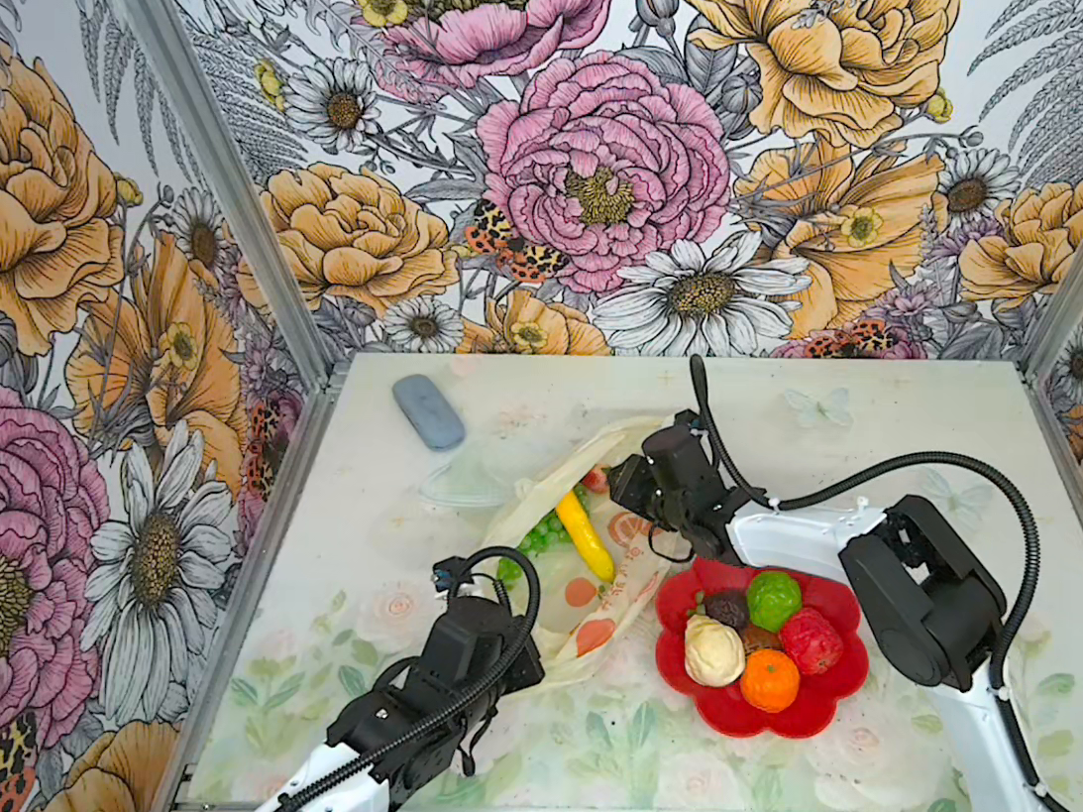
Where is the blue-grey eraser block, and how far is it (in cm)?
(426, 410), 113.6 cm
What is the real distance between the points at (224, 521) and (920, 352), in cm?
109.7
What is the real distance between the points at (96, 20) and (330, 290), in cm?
44.5
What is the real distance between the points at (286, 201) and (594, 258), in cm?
43.3
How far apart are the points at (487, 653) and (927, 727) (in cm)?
53.4
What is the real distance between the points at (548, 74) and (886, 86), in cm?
41.7
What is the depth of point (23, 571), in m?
0.68
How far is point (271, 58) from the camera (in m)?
0.90
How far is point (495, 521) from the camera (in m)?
0.89
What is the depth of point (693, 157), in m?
1.00
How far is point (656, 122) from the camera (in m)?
0.97
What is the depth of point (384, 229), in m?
1.08
